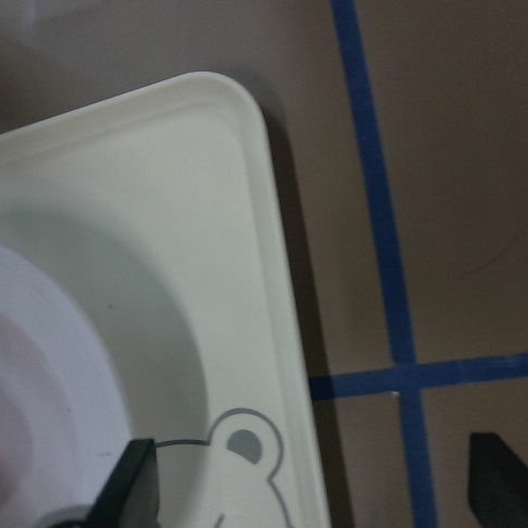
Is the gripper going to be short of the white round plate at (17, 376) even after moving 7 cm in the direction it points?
Yep.

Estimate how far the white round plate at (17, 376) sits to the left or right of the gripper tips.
The lateral shift required before the jaws line up with the white round plate at (17, 376) is 0.143 m left.

